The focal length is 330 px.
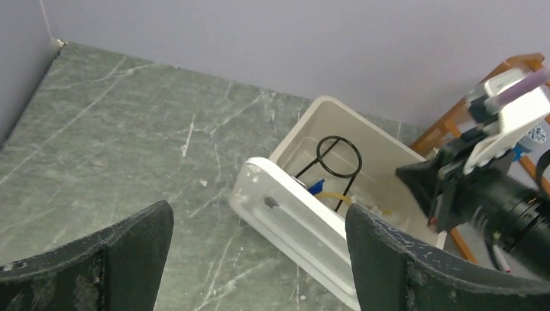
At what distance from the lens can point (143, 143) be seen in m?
0.601

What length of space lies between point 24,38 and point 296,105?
53.4 cm

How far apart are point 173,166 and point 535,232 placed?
1.693ft

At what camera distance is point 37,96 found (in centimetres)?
59.1

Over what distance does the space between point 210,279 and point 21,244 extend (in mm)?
275

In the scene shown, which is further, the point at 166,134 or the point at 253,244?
the point at 166,134

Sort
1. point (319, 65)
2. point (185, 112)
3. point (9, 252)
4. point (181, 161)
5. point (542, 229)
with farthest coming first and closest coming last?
point (319, 65), point (185, 112), point (181, 161), point (9, 252), point (542, 229)

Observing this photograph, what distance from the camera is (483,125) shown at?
10.29 inches

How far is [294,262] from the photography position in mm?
561

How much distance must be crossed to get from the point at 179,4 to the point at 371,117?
0.497 metres

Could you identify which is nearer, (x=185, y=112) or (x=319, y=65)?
(x=185, y=112)

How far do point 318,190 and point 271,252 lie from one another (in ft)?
0.458

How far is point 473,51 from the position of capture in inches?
26.21

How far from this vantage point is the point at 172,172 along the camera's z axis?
0.586m

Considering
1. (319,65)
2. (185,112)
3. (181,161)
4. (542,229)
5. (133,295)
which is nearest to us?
(133,295)

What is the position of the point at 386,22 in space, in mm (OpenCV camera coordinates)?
(207, -247, 624)

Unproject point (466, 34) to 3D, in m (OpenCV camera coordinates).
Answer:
(0.363, -0.230, 0.633)

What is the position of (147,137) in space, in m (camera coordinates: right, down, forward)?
(-0.236, -0.032, 0.610)

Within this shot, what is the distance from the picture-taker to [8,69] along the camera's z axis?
0.549 meters

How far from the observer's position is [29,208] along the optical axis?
487mm

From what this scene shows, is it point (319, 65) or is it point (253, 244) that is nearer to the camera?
point (253, 244)

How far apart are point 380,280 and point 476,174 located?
239 millimetres

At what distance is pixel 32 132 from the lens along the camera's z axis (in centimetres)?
55.2
